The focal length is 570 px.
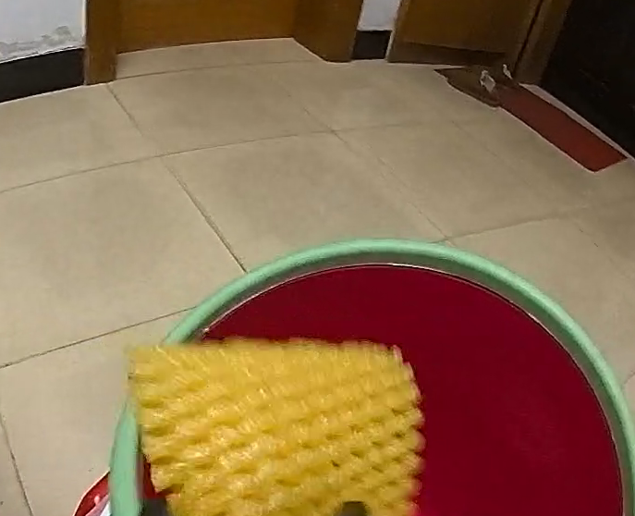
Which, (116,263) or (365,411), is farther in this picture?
(116,263)

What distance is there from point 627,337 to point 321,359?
4.379 ft

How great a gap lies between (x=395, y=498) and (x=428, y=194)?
1385 mm

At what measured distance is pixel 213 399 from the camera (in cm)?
11.6

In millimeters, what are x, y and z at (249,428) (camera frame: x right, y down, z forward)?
(-14, 35, 114)

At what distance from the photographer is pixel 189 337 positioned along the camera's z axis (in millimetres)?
257

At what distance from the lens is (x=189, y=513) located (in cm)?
10.2

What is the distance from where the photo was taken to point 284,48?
2.08 meters

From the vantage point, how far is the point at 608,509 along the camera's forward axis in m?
0.23

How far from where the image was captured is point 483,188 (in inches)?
61.89

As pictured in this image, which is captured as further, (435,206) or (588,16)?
(588,16)

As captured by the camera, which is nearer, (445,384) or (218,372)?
(218,372)

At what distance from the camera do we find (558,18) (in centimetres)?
234.8

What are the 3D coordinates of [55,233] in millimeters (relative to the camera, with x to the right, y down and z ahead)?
(-520, -65, 1062)

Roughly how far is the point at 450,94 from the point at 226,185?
1.16m

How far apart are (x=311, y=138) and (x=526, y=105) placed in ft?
3.89

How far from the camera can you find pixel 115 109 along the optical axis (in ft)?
4.88
